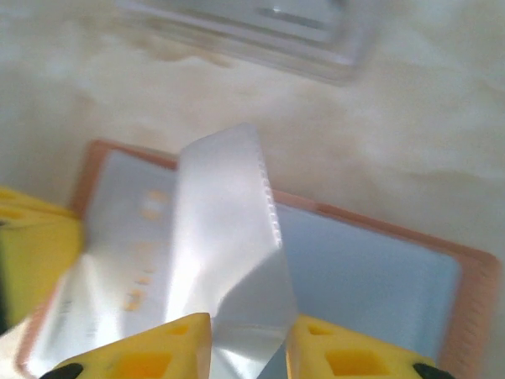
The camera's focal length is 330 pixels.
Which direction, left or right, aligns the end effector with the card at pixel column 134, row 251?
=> I'd say left.
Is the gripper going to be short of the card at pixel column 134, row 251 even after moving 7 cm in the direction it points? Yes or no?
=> no
